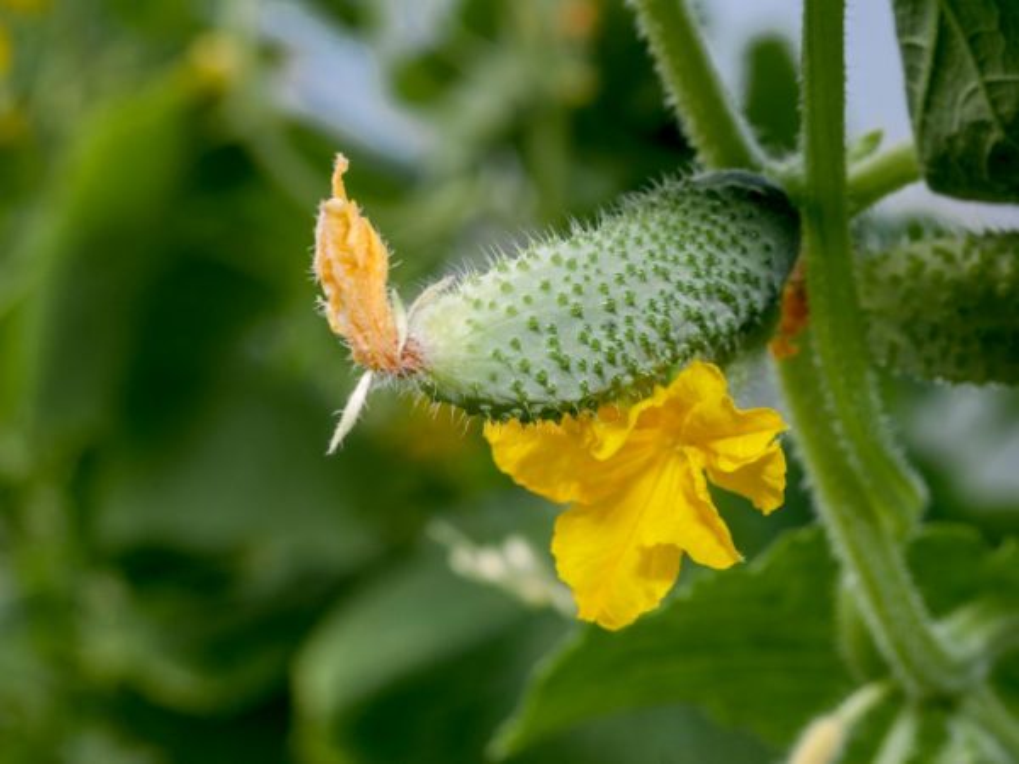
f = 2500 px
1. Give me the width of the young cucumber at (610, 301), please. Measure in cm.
Approximately 2 cm.
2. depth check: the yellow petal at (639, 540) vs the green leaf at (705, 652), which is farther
The green leaf.
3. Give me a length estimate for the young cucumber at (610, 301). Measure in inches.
Approximately 2 in.
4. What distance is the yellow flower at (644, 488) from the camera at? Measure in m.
Approximately 0.33 m.
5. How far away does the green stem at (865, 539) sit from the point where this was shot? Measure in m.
Approximately 0.38 m.
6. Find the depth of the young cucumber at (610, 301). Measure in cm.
Approximately 32 cm.
